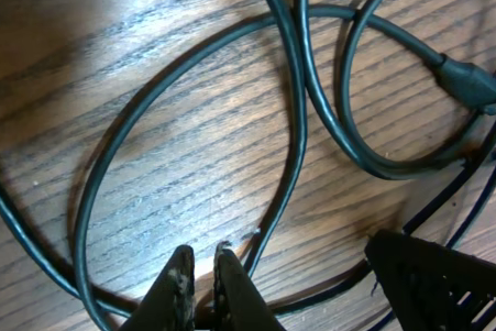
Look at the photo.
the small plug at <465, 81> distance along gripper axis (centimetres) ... 7.4
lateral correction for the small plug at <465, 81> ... right
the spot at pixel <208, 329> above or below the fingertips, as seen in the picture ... below
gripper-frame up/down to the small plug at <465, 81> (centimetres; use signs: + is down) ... -2.8
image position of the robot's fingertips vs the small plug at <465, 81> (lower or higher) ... lower
